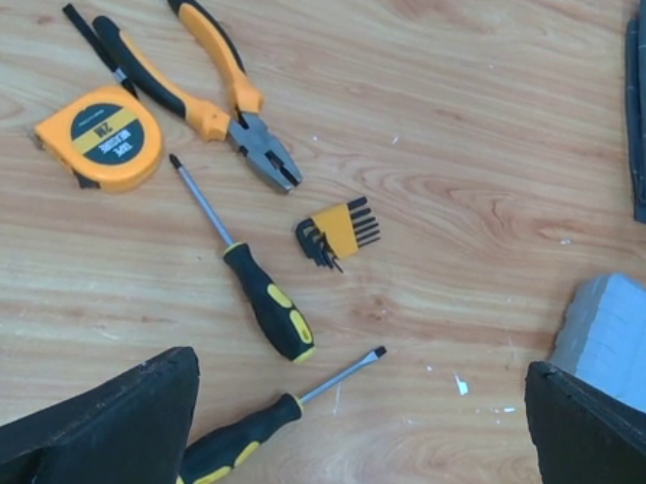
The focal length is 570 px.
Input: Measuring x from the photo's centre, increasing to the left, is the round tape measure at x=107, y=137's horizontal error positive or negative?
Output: positive
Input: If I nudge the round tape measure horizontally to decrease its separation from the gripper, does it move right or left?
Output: right
